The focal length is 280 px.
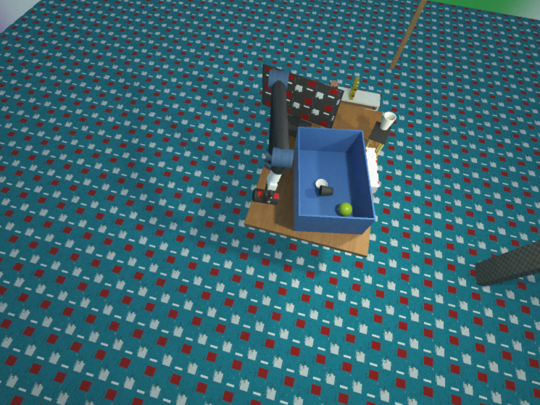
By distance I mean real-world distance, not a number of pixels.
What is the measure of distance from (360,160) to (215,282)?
1.483 meters

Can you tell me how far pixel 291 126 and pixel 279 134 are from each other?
2.826 ft

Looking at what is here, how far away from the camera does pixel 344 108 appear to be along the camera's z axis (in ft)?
6.831

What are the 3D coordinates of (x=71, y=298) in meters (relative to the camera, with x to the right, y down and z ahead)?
(-1.566, 0.753, 2.199)

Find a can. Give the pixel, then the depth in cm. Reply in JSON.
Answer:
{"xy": [263, 195], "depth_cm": 130.9}

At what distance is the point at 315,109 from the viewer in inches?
68.99

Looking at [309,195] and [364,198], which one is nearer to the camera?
[364,198]

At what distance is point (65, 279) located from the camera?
226.1 cm

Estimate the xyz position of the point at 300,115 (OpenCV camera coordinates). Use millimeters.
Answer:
(207, -587, 1855)

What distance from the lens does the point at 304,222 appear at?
4.916ft

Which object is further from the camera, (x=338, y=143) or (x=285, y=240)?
(x=285, y=240)

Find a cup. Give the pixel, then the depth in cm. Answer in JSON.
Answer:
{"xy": [387, 120], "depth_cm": 161.9}

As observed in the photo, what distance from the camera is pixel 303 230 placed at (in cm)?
160.3

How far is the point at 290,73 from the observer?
5.293ft

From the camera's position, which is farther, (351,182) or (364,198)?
(351,182)

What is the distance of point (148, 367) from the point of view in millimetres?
2008

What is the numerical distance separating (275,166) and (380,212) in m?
1.812

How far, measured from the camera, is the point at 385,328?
7.149 feet

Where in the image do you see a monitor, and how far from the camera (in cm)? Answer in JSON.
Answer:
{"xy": [305, 101], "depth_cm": 173.4}

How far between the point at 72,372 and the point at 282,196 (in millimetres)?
1943
